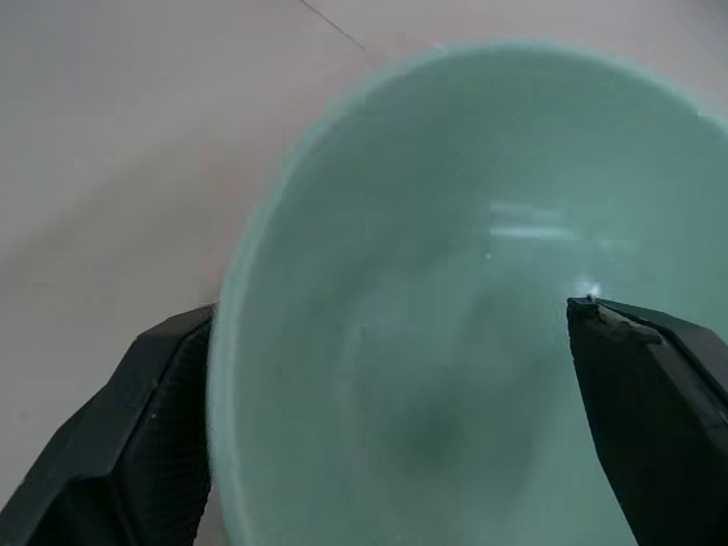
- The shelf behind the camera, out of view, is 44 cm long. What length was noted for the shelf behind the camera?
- 44 cm
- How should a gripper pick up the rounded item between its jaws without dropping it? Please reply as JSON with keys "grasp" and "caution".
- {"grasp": "pinch the rim with one jaw inside and one outside", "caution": "close gently and keep it level while lifting"}
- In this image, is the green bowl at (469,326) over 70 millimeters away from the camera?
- yes
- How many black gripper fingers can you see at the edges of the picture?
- There are two black gripper fingers in view.
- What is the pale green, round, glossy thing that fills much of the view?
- It is a bowl.
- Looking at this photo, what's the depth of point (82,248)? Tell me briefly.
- 126 millimeters from the camera.
